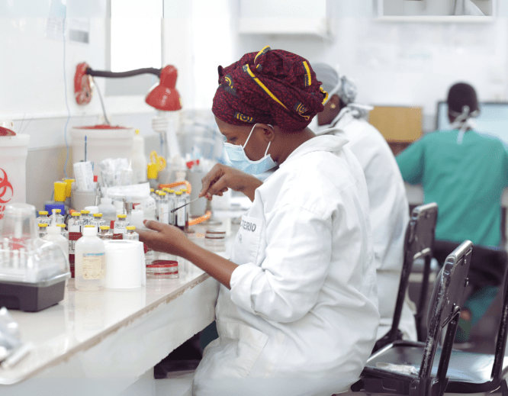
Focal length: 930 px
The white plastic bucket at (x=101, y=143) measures 0.2 meters across.
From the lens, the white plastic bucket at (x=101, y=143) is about 2.9 meters away.
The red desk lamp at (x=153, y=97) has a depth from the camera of 3.0 meters.
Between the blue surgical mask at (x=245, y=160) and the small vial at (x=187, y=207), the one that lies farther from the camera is the small vial.
